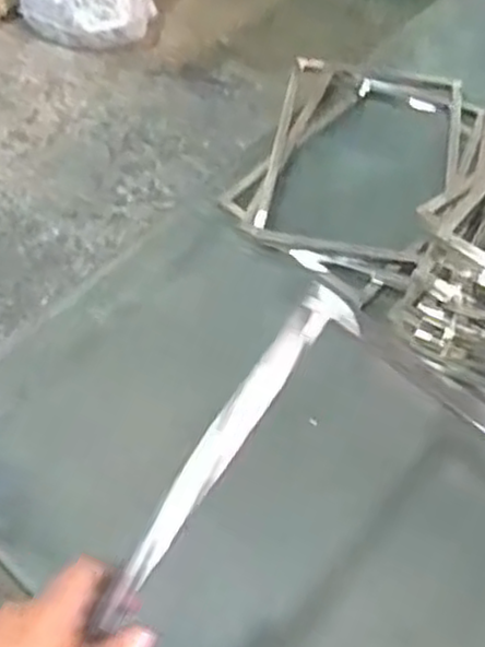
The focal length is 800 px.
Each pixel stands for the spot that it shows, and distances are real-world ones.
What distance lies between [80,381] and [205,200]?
11.99 inches

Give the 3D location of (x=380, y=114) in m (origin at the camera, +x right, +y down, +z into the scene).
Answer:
(0.203, -0.308, 1.148)

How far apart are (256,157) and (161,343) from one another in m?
0.31

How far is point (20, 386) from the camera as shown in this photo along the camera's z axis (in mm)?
932

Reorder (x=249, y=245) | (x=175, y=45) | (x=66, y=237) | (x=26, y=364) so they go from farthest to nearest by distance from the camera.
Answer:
(x=175, y=45), (x=66, y=237), (x=249, y=245), (x=26, y=364)

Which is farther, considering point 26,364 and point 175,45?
point 175,45

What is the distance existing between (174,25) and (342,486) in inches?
43.17

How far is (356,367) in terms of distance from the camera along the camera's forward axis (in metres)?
0.92

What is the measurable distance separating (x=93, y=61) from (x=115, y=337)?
0.76 metres

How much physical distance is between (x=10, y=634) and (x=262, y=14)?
1.47 metres

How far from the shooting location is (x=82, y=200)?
1345 millimetres

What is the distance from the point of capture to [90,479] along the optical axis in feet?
3.00

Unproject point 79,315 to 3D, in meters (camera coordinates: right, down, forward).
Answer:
(-0.204, -0.012, 1.002)

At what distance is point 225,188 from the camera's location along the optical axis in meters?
1.09

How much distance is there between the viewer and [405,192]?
1058mm

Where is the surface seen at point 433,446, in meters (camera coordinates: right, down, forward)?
(0.209, 0.133, 0.874)

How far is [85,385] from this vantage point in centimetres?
95.0

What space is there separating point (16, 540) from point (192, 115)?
2.871ft

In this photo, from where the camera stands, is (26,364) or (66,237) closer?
(26,364)

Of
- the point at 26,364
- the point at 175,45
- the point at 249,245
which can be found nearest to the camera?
the point at 26,364

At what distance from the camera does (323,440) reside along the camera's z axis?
90.0cm

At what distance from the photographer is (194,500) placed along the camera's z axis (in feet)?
1.62
